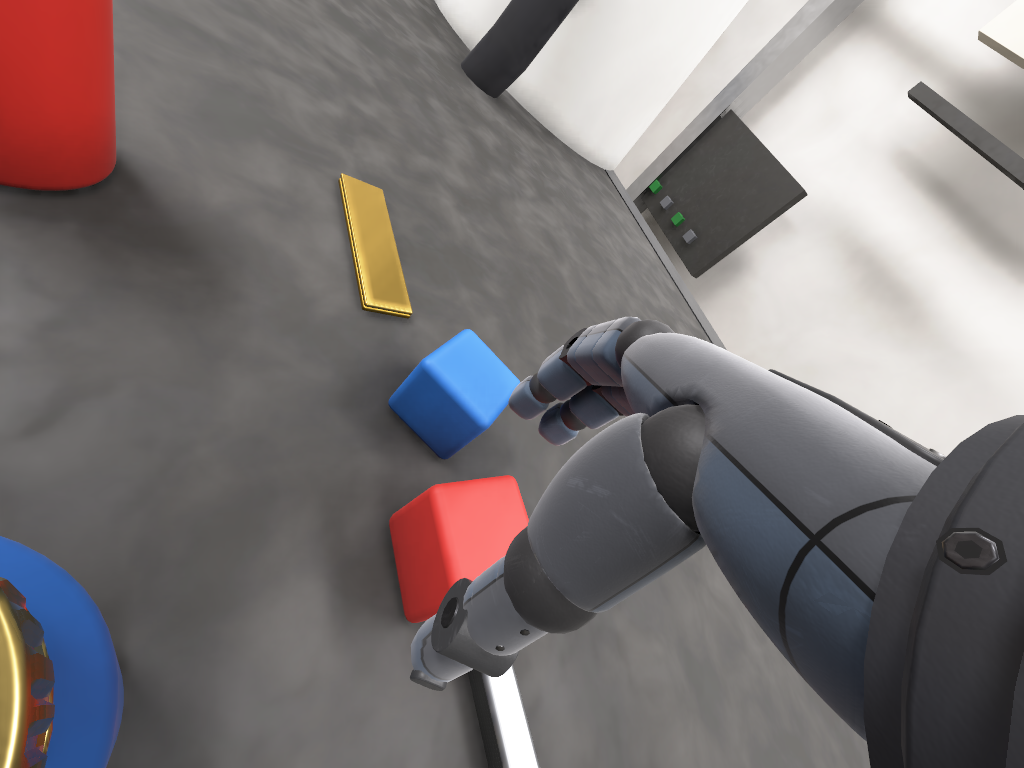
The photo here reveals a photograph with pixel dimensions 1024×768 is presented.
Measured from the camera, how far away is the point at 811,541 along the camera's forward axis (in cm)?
4.5

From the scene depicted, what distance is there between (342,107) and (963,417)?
7.203 ft

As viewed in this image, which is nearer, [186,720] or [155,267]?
[186,720]

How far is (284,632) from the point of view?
15.1cm

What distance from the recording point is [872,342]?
168.1 cm

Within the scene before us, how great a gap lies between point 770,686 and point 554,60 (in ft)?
3.094

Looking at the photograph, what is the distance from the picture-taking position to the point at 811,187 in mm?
1873

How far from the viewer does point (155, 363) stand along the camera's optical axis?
17.1 centimetres

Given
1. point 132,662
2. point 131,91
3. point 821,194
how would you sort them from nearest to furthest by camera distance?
point 132,662 → point 131,91 → point 821,194

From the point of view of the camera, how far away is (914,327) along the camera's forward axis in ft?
5.217

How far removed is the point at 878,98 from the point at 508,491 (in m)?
2.556

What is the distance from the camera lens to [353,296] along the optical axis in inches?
10.19

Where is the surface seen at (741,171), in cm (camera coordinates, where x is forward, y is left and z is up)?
(188.3, -109.6, 101.5)

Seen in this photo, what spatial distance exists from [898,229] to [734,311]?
26.52 inches

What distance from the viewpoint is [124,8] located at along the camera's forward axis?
265mm

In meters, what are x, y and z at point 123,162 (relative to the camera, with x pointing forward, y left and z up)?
(0.209, 0.206, 0.117)

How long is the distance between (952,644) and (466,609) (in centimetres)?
8.5

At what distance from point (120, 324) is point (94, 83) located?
0.321 feet

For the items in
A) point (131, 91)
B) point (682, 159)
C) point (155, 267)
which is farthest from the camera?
point (682, 159)

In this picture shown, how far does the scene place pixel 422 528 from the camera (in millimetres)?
169

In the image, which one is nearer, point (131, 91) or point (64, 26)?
point (64, 26)

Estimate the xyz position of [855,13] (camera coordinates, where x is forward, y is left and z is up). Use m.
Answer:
(1.789, -1.559, 1.681)

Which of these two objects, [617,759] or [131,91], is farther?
[131,91]
